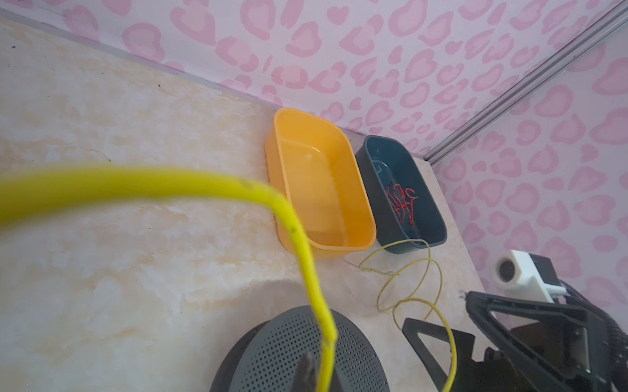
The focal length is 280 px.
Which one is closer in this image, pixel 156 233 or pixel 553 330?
pixel 553 330

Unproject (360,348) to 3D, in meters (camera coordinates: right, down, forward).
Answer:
(0.057, 0.174, 0.328)

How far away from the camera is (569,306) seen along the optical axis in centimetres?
19.0

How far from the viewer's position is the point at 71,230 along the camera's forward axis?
0.28 m

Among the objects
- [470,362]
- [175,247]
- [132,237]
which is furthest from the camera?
[175,247]

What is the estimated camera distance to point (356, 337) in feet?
1.09

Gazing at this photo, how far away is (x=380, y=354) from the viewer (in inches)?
16.63

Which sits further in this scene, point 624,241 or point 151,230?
point 624,241

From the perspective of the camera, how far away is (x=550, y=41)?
63.4cm

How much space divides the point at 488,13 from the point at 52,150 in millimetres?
719

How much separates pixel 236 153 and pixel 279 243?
155mm

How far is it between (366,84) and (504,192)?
466 millimetres

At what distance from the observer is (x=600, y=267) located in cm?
57.9

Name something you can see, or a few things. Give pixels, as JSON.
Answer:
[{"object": "wire", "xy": [99, 183]}]

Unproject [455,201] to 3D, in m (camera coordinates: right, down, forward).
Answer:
(0.428, 0.019, 0.842)

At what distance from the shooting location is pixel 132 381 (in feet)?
0.83

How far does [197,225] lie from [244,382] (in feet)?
0.63

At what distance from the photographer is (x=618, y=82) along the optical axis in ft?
1.95
